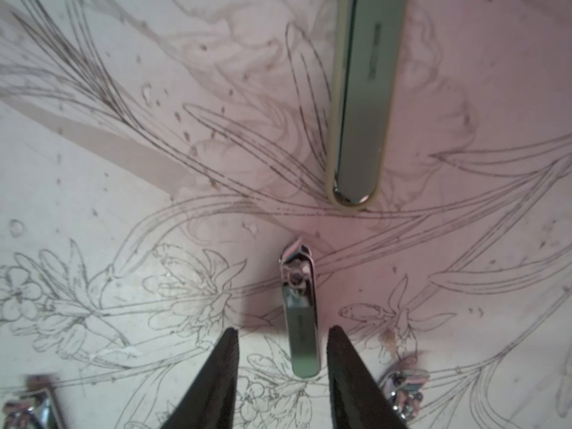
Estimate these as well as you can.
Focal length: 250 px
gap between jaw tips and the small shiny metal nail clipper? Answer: ~0.013m.
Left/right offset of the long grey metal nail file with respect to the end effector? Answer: Right by 0.023m.
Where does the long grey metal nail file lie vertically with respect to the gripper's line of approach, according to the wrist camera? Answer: Up by 0.080m.
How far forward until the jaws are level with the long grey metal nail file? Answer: ~0.018m.
